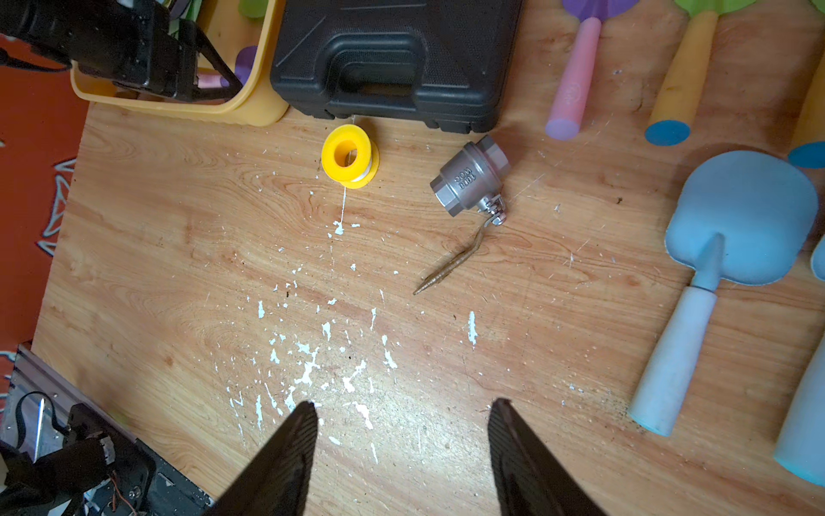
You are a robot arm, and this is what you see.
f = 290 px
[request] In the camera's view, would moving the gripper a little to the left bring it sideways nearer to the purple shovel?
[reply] no
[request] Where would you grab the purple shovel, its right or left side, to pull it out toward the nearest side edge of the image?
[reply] right
